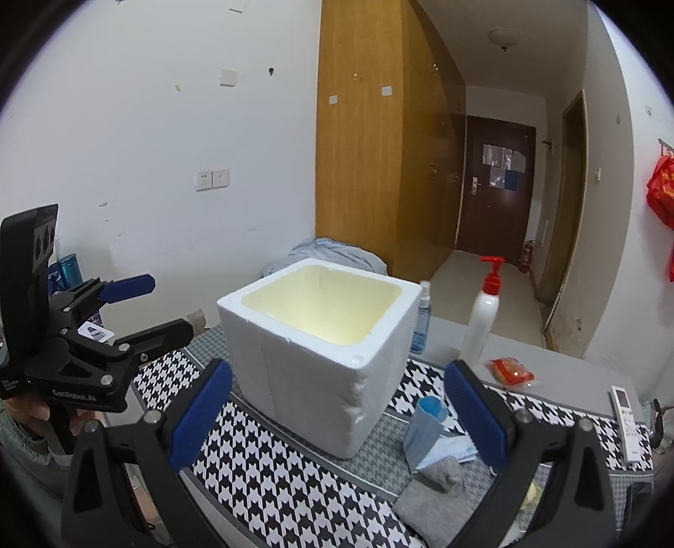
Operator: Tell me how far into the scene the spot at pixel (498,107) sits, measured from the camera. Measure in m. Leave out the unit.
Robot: 2.39
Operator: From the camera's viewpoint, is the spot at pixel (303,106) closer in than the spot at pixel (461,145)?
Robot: yes
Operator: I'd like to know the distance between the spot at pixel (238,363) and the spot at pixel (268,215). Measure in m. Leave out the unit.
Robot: 1.23
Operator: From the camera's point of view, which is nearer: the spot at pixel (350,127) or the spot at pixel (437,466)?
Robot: spot at pixel (437,466)
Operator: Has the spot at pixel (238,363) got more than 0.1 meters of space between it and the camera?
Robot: yes
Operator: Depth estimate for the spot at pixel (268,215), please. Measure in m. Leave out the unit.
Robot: 1.37
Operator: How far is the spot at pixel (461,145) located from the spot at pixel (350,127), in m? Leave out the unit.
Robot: 2.25
